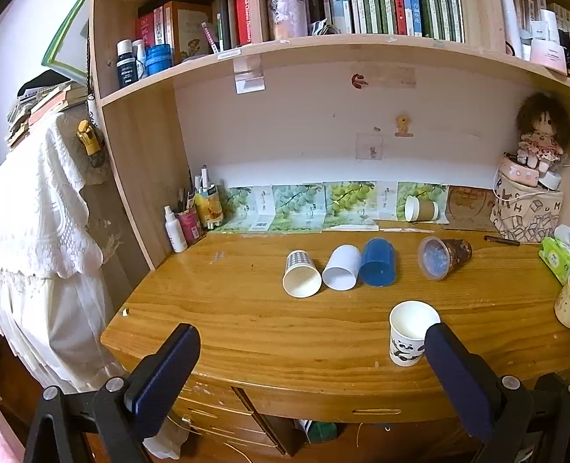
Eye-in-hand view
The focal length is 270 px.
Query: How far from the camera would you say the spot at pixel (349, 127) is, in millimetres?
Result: Approximately 649 mm.
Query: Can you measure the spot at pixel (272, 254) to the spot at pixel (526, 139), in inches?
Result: I get 29.3 in.
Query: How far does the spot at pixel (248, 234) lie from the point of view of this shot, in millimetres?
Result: About 745 mm from the camera.
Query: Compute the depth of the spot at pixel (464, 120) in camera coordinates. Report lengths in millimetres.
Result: I'd say 551 mm.
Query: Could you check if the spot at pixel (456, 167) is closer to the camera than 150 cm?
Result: yes
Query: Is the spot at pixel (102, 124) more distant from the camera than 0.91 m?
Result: no
